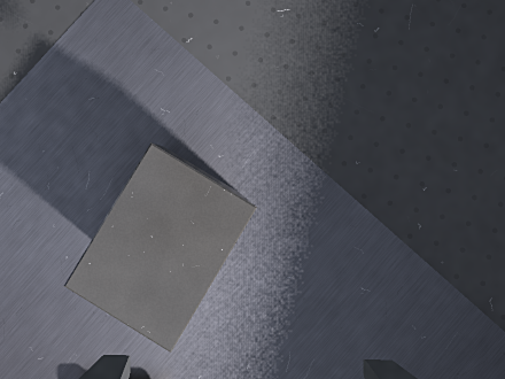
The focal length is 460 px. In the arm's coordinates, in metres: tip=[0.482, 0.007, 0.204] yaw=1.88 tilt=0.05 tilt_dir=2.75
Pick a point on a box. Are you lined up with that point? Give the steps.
Box: pixel (161, 246)
Where the gripper would land: (215, 242)
Offset right in the picture ~ -0.029 m
Offset up in the picture ~ 0.015 m
Picture right, in the arm's axes = (cos(yaw), sin(yaw)) = (cos(1.88), sin(1.88)) = (-0.304, 0.953)
Picture up, in the arm's axes = (-sin(yaw), cos(yaw)) = (-0.953, -0.304)
Move = offset right * picture right + offset up * picture up = -0.029 * (-0.304, 0.953) + 0.015 * (-0.953, -0.304) = (-0.005, -0.032) m
New position = tip + move = (0.482, 0.007) + (-0.005, -0.032) = (0.477, -0.025) m
Distance to move = sqrt((-0.005)**2 + (-0.032)**2) = 0.032 m
Lined up (within 0.02 m)? 0.032 >= 0.02, so no
